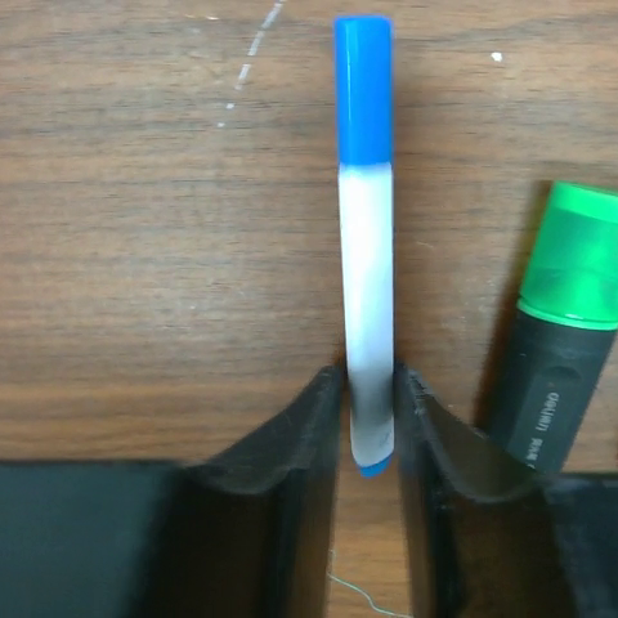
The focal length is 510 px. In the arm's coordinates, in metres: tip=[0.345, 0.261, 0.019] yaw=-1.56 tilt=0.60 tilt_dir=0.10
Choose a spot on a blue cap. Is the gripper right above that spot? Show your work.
Blue cap: at (362, 37)
Spot straight below the gripper: (365, 377)
Gap right in the image: about 0.002 m
Gap up in the image: about 0.084 m
Image right, in the arm's axes = (cos(yaw), sin(yaw)) = (cos(-1.56), sin(-1.56)) = (0.011, -1.000)
Image up, in the arm's axes = (-sin(yaw), cos(yaw)) = (1.000, 0.011)
Move = gap right * image right + gap up * image up = 0.002 * (0.011, -1.000) + 0.084 * (1.000, 0.011) = (0.084, -0.001) m
Target = tip + move = (0.345, 0.261) + (0.084, -0.001) = (0.429, 0.260) m
Distance to move = sqrt(0.084^2 + (-0.001)^2) = 0.084 m
Lined up (within 0.02 m)? 0.084 >= 0.02, so no
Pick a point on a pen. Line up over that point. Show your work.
Pen: at (596, 232)
Spot straight below the gripper: (365, 377)
Gap right in the image: about 0.056 m
Gap up in the image: about 0.045 m
Image right, in the arm's axes = (cos(yaw), sin(yaw)) = (cos(-1.56), sin(-1.56)) = (0.011, -1.000)
Image up, in the arm's axes = (-sin(yaw), cos(yaw)) = (1.000, 0.011)
Move = gap right * image right + gap up * image up = 0.056 * (0.011, -1.000) + 0.045 * (1.000, 0.011) = (0.046, -0.056) m
Target = tip + move = (0.345, 0.261) + (0.046, -0.056) = (0.391, 0.205) m
Distance to move = sqrt(0.046^2 + (-0.056)^2) = 0.072 m
Lined up before moving (within 0.02 m)? 0.072 >= 0.02, so no
